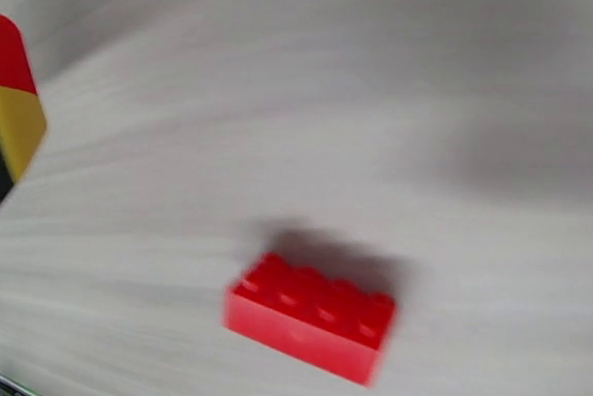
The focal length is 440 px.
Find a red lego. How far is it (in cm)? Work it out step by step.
Position in the image: (310, 317)
Edges: (230, 286), (381, 342)
Apparent size = √((381 − 230)² + (342 − 286)²) = 161 px
True size ≈ 6.1 cm
Distance from the camera = focal length × true size / apparent size = 440 × 6.1 / 161 = 16.7 cm
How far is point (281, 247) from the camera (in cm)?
18.4
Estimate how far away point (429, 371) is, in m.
0.176
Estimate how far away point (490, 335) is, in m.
0.155
